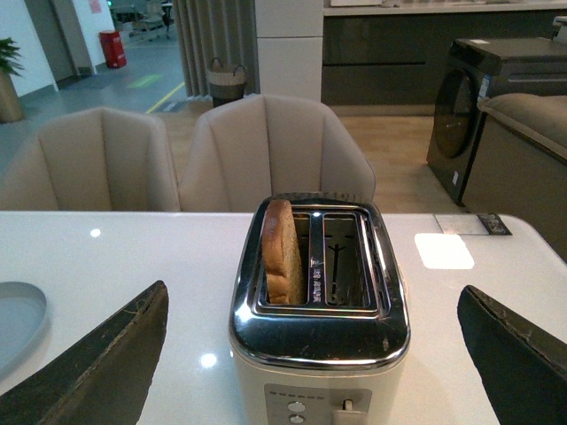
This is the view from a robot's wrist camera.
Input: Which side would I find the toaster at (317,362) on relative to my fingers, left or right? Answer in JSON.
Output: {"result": "right"}
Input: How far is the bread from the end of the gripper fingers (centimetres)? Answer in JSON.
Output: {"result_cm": 21.3}
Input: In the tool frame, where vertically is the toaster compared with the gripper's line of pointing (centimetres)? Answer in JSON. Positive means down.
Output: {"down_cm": 15.1}
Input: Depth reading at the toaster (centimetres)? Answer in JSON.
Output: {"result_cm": 25.6}
